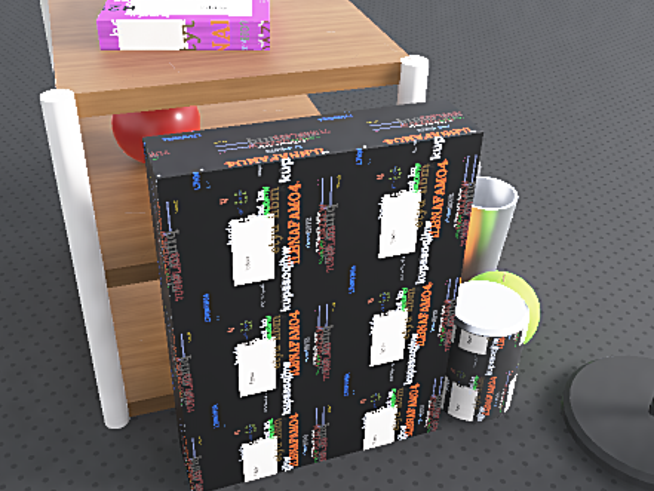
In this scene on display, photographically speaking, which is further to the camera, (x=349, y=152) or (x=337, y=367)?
(x=337, y=367)

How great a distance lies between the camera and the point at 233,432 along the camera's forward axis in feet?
1.95

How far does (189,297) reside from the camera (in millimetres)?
506

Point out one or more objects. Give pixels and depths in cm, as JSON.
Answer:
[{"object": "can", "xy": [484, 352], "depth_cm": 63.7}, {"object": "box", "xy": [309, 281], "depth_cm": 53.4}]

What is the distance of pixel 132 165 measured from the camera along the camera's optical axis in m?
0.73

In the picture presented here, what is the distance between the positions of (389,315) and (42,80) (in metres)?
0.94

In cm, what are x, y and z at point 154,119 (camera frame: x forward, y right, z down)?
(68.0, -15.2, -11.2)

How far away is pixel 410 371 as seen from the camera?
62.4 cm

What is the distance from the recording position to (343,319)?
566 mm

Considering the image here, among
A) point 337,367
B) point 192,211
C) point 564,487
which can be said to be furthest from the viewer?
point 564,487

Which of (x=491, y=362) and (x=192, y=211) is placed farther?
(x=491, y=362)

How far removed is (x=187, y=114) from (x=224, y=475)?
1.039 feet

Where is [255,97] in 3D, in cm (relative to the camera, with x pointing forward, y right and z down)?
(55.1, -5.1, -10.7)

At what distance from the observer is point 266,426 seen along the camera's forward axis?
0.60m

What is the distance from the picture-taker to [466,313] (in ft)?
2.11

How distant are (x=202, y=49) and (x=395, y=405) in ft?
1.07

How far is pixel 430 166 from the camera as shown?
0.51 meters

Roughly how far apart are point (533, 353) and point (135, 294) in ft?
1.35
